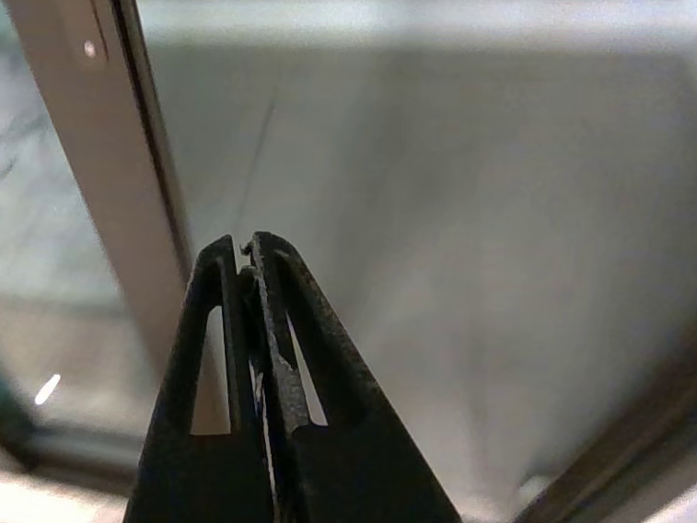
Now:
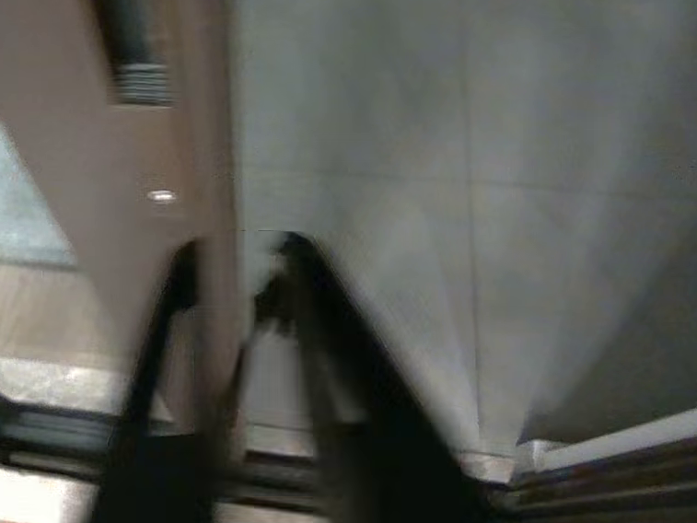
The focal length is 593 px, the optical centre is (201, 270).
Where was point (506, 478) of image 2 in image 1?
[506, 518]
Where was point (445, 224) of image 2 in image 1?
[449, 284]
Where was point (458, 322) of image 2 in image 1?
[460, 371]
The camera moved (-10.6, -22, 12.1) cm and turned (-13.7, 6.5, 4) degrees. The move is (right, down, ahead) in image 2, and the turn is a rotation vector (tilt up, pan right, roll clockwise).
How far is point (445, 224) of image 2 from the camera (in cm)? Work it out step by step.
Same point in image 1: (449, 284)
Lens distortion: small
With the camera's turn undone = (449, 284) rotated by (13.7, -6.5, -4) degrees = (374, 127)
Shift in y = 127 - 224 = -97 px
Pixels from centre = 127 - 270 = -143 px
Depth = (focal length · move down - pixels from centre · move ahead) / shift = (593 · (-22) - (-143) · 12.1) / (-97) = (-13046 - (-1730.3)) / (-97) = -11315.7 / (-97) = 116.7 cm
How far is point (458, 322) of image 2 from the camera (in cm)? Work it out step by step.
Same point in image 1: (460, 371)
Lens distortion: small
With the camera's turn undone = (460, 371) rotated by (13.7, -6.5, -4) degrees = (383, 212)
Shift in y = 212 - 322 = -110 px
Pixels from centre = 212 - 270 = -58 px
Depth = (focal length · move down - pixels from centre · move ahead) / shift = (593 · (-22) - (-58) · 12.1) / (-110) = (-13046 - (-701.8)) / (-110) = -12344.2 / (-110) = 112.2 cm
